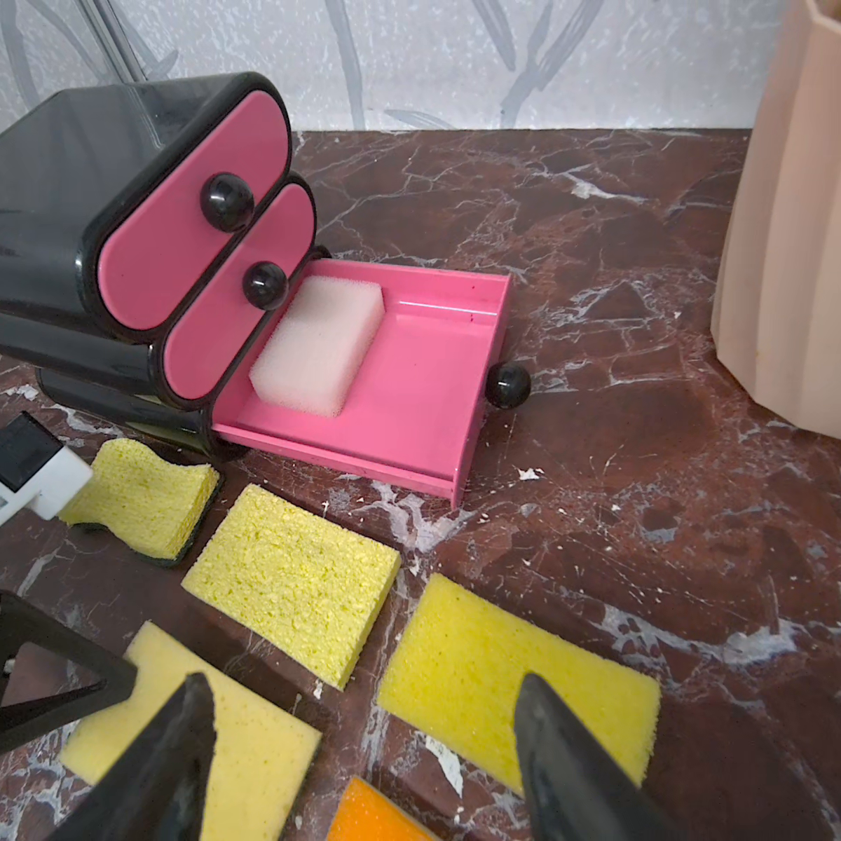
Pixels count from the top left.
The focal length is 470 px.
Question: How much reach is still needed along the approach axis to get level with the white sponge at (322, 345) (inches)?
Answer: around 11.3 inches

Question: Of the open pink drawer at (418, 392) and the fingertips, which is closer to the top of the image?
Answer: the open pink drawer at (418, 392)

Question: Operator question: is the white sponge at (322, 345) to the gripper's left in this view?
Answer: yes

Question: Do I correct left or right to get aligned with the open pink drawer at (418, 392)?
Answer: right

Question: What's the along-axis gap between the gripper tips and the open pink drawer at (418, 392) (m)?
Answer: around 0.264 metres

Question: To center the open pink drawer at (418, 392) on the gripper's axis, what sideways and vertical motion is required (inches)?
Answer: right by 1.6 inches, down by 2.0 inches

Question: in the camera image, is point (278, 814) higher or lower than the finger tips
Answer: lower

